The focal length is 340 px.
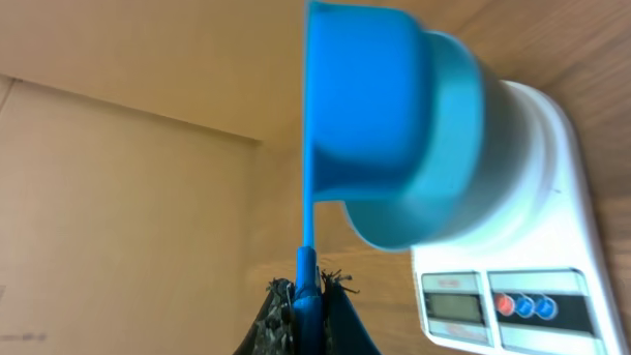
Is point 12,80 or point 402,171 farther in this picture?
point 12,80

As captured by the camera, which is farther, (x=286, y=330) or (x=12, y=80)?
(x=12, y=80)

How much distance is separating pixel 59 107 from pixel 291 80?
551 millimetres

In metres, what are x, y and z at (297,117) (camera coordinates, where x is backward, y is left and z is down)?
(-0.767, 0.041, -0.137)

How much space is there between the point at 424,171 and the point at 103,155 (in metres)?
0.85

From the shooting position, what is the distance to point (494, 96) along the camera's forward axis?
202 mm

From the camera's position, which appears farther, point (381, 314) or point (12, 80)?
point (12, 80)

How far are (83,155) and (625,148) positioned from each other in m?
0.94

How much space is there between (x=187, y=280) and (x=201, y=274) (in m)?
0.04

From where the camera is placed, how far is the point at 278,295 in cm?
7.9

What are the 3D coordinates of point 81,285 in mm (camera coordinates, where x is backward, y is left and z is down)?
(-731, 511, 235)

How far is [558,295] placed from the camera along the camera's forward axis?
211mm

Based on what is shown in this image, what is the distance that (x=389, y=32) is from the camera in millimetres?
166

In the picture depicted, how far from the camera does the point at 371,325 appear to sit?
402 millimetres

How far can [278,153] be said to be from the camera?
2.755 feet

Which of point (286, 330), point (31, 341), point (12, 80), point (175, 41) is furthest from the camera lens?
point (12, 80)

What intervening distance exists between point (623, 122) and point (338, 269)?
14.39 inches

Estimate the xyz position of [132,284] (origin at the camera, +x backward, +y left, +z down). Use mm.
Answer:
(-781, 425, 248)

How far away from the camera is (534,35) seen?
0.28 m

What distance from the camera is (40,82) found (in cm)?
73.5

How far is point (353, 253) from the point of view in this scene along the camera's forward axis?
1.526 feet

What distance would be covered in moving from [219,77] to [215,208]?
37.1 centimetres

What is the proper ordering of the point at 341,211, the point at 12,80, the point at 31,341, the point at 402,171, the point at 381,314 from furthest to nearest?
the point at 12,80, the point at 31,341, the point at 341,211, the point at 381,314, the point at 402,171
